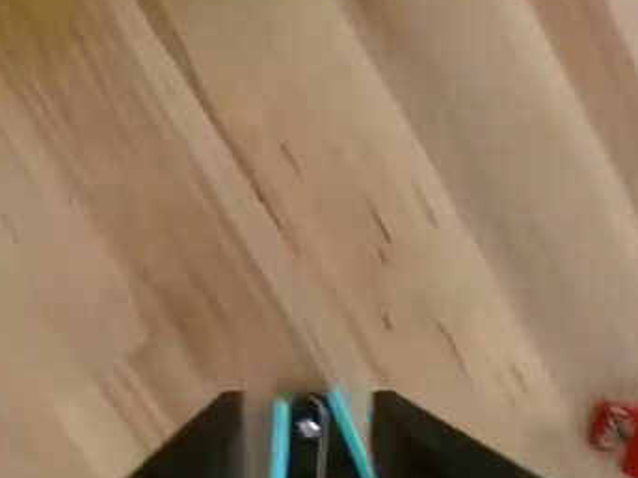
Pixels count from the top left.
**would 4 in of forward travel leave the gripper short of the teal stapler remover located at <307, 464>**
no

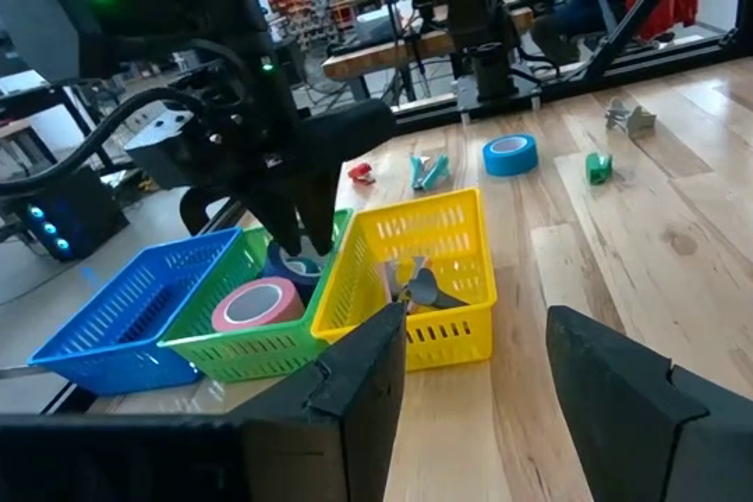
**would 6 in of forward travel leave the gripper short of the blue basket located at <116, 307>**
yes

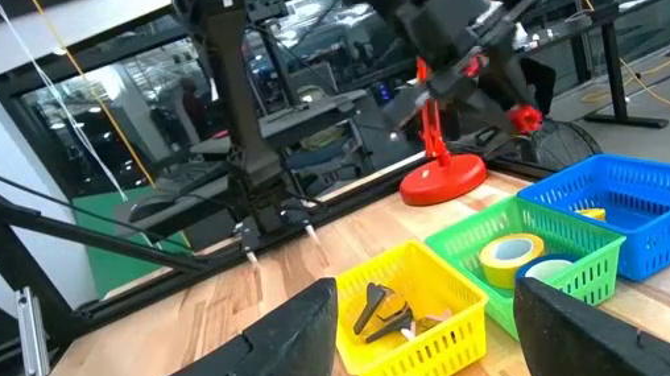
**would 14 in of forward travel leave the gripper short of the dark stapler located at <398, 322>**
no

